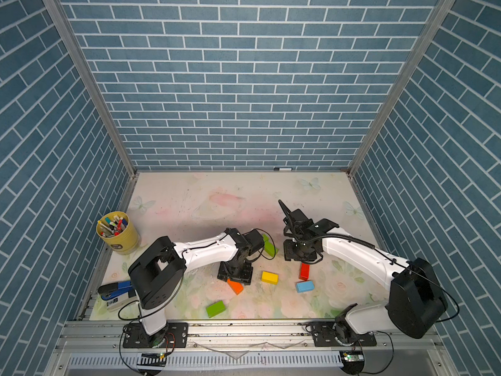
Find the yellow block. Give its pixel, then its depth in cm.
(266, 277), 85.9 cm
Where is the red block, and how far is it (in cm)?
(304, 272), 87.7 cm
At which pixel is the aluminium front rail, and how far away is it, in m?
(214, 349), 0.734 m
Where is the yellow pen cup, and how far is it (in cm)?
(115, 228), 89.9 cm
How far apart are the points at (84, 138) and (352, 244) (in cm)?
96.5
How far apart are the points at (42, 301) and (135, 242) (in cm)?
32.1
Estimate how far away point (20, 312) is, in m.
0.61
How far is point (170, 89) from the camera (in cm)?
93.0
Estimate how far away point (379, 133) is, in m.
1.05
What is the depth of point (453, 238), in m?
0.69
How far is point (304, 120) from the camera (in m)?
1.04
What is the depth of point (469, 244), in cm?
65.0
